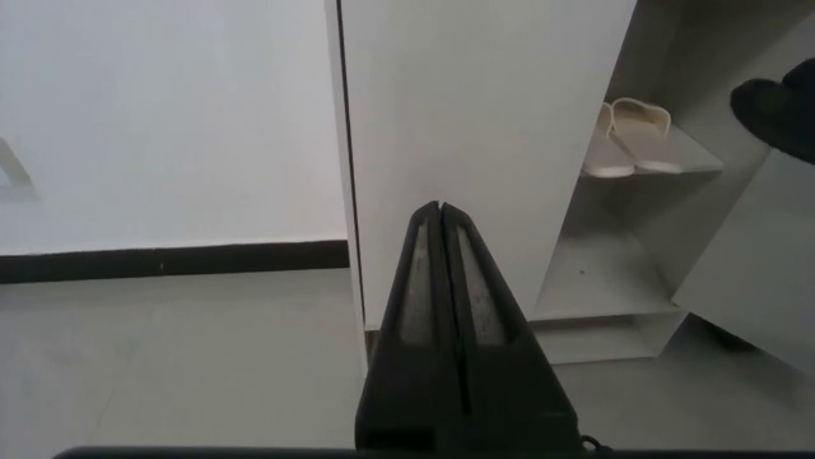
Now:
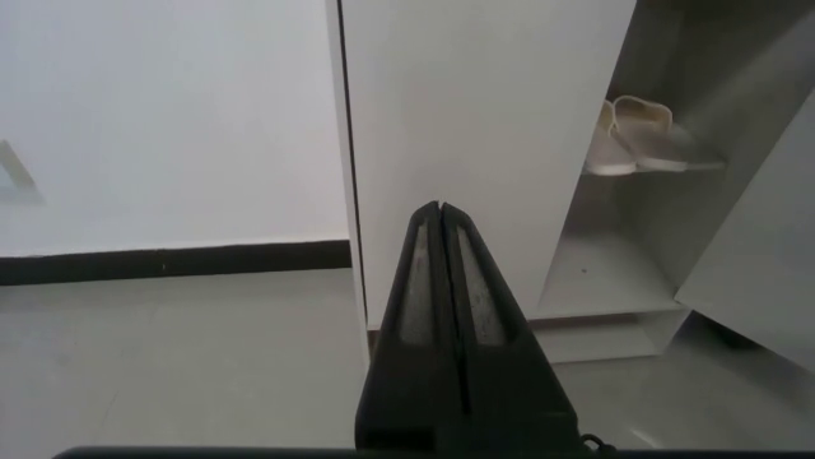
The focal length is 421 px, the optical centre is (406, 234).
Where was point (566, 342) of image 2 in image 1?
[563, 344]
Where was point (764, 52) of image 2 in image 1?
[762, 55]
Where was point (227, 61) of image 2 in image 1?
[226, 60]
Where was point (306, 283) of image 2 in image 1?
[303, 283]
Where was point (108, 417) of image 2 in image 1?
[104, 416]
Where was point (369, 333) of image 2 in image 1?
[368, 333]
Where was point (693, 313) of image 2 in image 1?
[690, 315]
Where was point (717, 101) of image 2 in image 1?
[715, 103]
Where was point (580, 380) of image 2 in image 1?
[577, 382]
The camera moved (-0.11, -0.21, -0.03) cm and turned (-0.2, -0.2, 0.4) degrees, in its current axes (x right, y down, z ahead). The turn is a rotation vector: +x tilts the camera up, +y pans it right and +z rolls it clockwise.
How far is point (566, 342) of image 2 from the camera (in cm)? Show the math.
Match in image 1: (563, 344)
Lens distortion: small
Corrected for the turn = (563, 344) rotated by (0.2, 0.2, -0.4) degrees = (565, 341)
Parallax in x = 565 - 566 = -1 px, too small to triangulate
Depth ≈ 80.6 cm
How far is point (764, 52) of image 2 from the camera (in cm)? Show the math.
Match in image 1: (762, 55)
Lens distortion: small
Corrected for the turn = (762, 55) rotated by (0.2, 0.2, -0.4) degrees = (764, 50)
Parallax in y = 50 - 52 = -2 px, too small to triangulate
Depth ≈ 54.3 cm
